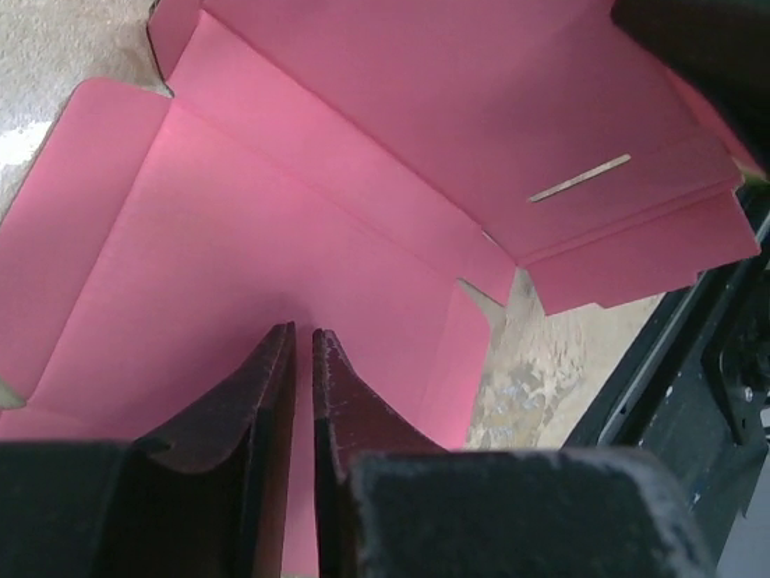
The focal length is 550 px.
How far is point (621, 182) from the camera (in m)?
0.17
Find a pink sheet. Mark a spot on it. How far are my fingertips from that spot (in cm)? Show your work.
Where the fingertips would meet: pixel (303, 341), depth ≈ 14.8 cm
Pink sheet: pixel (388, 80), depth ≈ 15.3 cm
Forward = object depth - fingertip depth = 15.3 - 14.8 = 0.5 cm
Right of the fingertips ≈ 2.4 cm
Down from the fingertips ≈ -7.3 cm
Straight-line distance = sqrt(forward^2 + right^2 + down^2) = sqrt(0.5^2 + 2.4^2 + (-7.3)^2) = 7.7 cm
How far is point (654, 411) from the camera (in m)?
0.29
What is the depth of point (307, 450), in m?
0.15
